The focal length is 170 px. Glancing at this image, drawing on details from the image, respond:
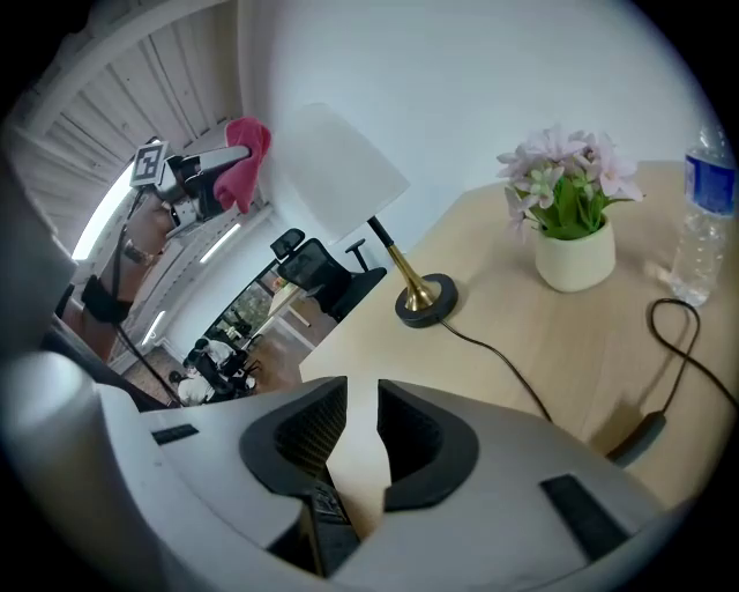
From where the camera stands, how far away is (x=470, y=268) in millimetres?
341

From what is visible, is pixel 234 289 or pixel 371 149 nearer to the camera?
pixel 371 149

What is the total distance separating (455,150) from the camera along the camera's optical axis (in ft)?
1.94

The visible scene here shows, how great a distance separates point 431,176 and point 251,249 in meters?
3.88

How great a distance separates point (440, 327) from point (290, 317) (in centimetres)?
331.4

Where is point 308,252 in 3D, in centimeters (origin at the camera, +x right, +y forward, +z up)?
(-55.2, 158.8, 38.7)

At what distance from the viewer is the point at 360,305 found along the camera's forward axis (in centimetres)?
52.9

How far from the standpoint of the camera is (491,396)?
6.33 inches

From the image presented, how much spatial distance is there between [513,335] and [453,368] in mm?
95

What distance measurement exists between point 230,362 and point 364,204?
3103 mm

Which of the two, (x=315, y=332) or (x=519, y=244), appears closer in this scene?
(x=519, y=244)

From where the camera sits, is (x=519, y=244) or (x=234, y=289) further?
(x=234, y=289)

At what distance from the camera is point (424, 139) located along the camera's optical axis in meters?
0.64

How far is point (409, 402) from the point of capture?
0.240ft

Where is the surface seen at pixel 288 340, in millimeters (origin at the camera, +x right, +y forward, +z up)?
(-1366, 2814, -817)

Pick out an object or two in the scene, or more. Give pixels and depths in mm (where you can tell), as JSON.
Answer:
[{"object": "white pot", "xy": [575, 258]}, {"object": "white shade", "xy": [342, 174], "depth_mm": 192}]

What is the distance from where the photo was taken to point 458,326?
264 mm

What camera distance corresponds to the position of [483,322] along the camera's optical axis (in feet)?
0.79
